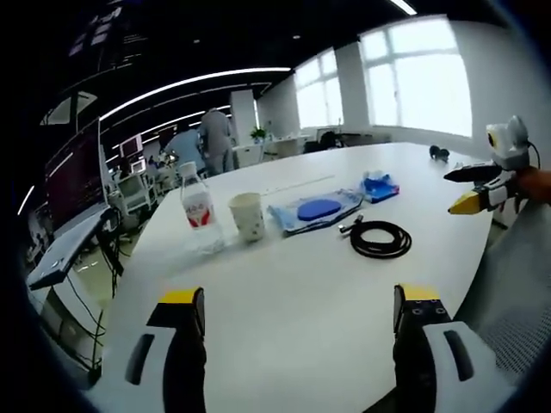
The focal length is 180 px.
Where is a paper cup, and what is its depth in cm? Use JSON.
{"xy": [249, 216], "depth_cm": 32.2}
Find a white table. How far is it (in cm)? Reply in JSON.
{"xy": [294, 292], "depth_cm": 22.8}
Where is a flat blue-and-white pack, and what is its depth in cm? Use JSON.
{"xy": [315, 210], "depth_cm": 41.2}
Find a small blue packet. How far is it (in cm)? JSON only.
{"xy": [379, 186], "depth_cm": 48.2}
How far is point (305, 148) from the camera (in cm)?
293.1
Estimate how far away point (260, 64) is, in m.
3.343
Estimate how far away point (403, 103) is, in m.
1.879
